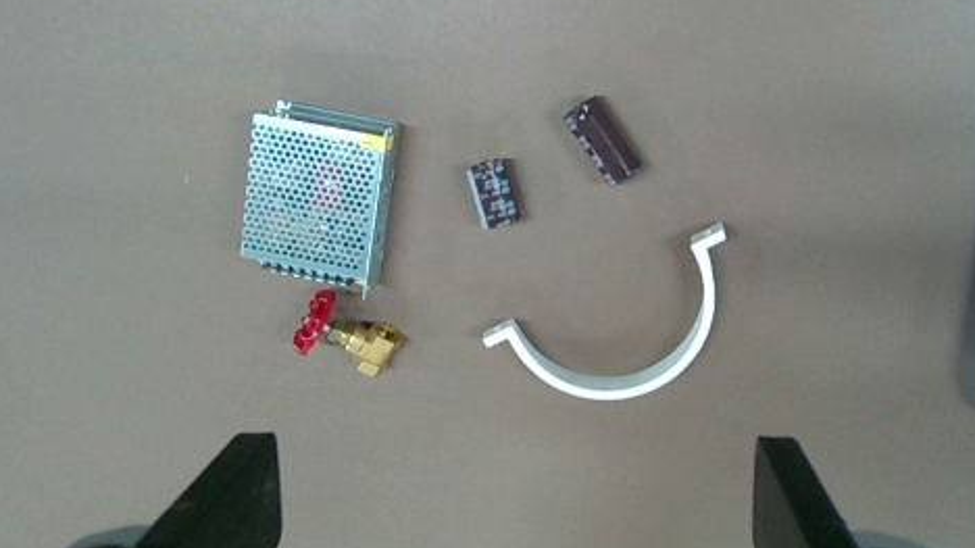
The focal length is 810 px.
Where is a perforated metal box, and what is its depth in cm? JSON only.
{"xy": [321, 165], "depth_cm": 58.4}
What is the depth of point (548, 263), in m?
0.620
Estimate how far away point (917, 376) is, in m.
0.612
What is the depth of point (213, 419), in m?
0.666
